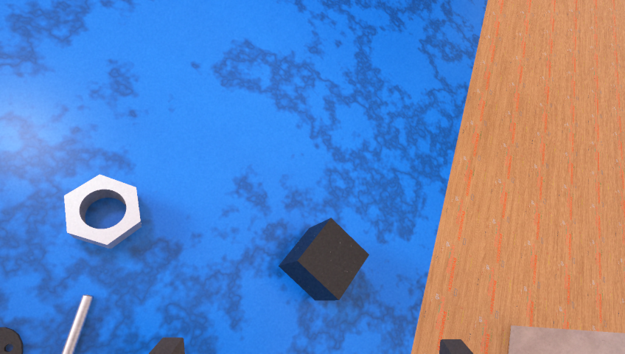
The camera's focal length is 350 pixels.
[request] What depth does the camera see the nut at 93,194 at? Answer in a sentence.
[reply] The camera sees the nut at 93,194 at a depth of 21.9 cm.
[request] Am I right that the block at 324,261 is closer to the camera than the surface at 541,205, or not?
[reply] yes
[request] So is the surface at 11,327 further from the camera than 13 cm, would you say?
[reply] yes
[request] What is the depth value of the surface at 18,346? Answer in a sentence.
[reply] Measured from the camera, the surface at 18,346 is 19.3 cm away.
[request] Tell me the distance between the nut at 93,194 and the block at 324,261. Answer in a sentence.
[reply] The 3D distance between the nut at 93,194 and the block at 324,261 comes to 15.3 cm.
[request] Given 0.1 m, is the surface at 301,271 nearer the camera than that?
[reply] no
